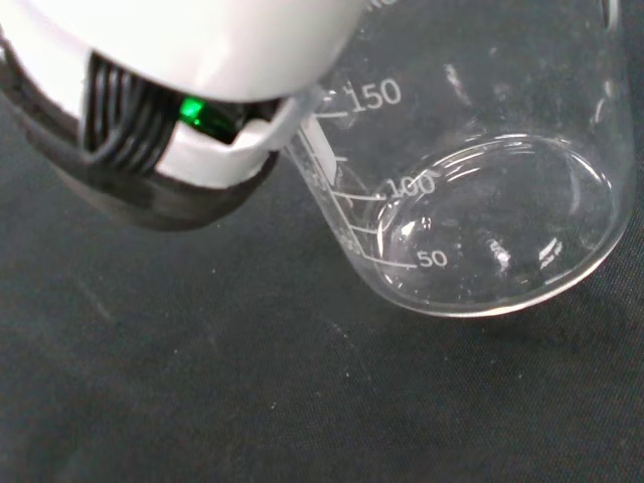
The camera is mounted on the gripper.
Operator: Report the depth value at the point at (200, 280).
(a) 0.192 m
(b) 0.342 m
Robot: (a) 0.192 m
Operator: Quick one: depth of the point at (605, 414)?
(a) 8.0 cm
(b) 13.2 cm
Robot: (b) 13.2 cm
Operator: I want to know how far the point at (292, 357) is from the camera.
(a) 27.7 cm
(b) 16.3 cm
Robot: (b) 16.3 cm
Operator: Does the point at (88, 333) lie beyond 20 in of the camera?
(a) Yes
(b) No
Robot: (b) No
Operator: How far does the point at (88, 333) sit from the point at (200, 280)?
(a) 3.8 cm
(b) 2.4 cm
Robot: (a) 3.8 cm
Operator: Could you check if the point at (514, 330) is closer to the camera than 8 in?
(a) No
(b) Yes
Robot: (b) Yes
